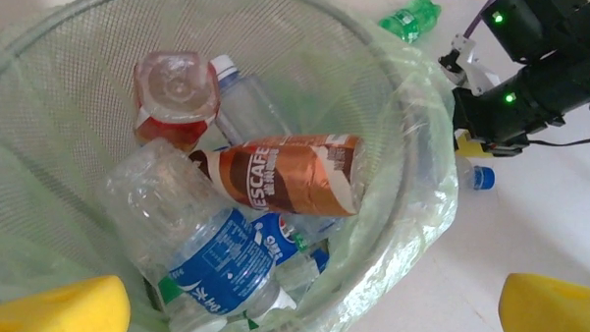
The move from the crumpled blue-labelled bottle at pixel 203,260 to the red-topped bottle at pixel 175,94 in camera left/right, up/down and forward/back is 28 mm left, 111 mm up and 29 mm forward.
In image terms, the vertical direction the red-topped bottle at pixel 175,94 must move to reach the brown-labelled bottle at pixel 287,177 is down.
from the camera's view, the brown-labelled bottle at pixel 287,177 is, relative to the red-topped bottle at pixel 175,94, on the right.
